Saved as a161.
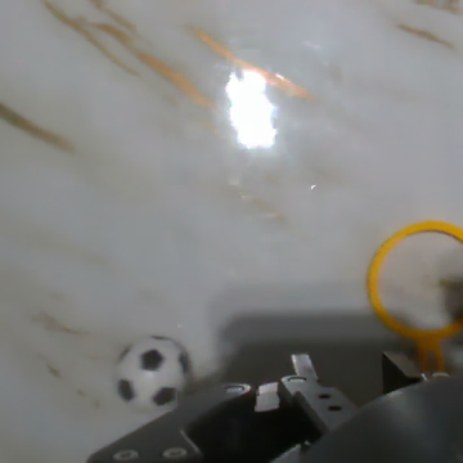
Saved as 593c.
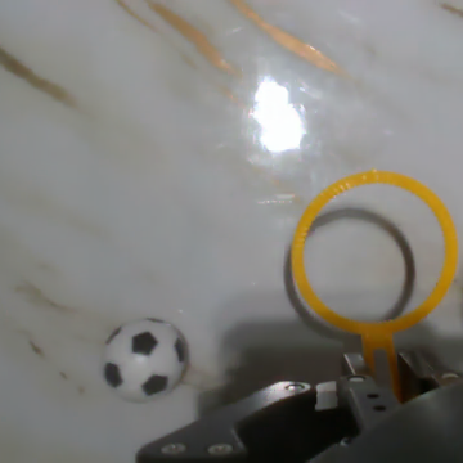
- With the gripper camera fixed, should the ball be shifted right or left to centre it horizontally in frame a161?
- right
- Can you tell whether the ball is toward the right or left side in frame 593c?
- left
